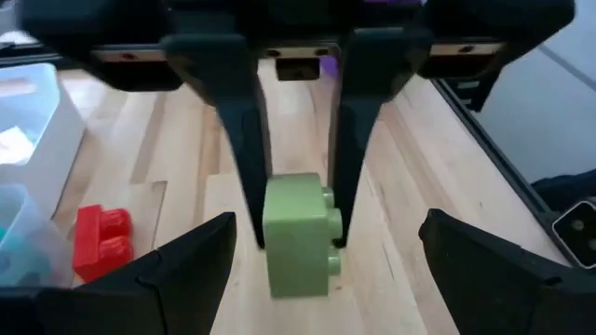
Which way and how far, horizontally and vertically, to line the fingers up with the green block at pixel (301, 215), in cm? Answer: left 1.0, up 1.2
